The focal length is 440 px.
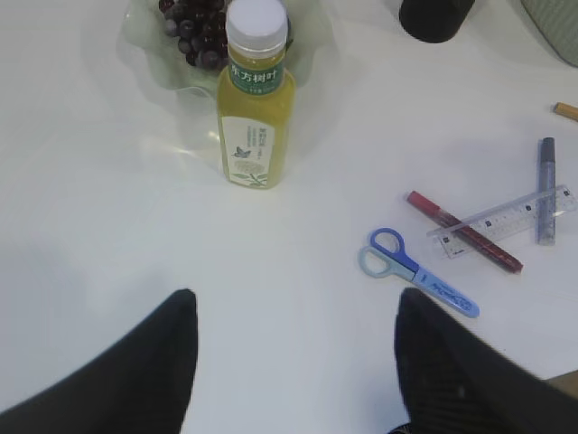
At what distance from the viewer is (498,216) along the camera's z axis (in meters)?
0.46

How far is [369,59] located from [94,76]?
32.1 centimetres

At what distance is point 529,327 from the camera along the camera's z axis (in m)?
0.43

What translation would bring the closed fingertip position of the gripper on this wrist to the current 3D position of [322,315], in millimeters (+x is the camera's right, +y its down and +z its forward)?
(29, 74, 297)

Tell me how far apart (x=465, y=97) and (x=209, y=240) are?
0.34m

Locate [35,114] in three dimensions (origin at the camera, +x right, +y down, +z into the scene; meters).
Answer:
(-0.270, -0.093, 0.476)

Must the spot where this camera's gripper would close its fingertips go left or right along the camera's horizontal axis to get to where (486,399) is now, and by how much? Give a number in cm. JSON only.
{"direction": "right", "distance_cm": 2.9}

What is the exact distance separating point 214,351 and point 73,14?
0.42 m

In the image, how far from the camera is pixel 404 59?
1.797ft

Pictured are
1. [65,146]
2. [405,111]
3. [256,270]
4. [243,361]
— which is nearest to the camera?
[243,361]

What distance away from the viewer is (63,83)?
493 mm

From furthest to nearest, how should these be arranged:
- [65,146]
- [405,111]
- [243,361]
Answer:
[405,111]
[65,146]
[243,361]

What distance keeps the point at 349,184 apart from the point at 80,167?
10.91 inches

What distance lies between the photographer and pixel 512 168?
0.50m

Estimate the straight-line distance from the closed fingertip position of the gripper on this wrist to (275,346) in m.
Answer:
0.30

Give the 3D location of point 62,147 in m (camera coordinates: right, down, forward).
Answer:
(-0.235, -0.056, 0.463)

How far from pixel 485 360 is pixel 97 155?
0.45 meters

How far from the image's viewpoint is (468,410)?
0.251 ft

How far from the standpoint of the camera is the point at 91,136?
47.1 centimetres

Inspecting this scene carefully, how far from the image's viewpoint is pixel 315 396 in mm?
389

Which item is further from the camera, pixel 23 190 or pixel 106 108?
pixel 106 108

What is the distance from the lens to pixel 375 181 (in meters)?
0.48

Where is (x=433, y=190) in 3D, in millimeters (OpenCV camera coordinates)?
(154, -12, 478)

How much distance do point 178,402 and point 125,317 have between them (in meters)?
0.33

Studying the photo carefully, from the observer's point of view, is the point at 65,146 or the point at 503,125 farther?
the point at 503,125

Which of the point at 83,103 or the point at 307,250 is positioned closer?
the point at 307,250

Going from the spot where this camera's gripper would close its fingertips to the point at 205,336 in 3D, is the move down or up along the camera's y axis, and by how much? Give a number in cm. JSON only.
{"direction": "down", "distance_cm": 9.0}
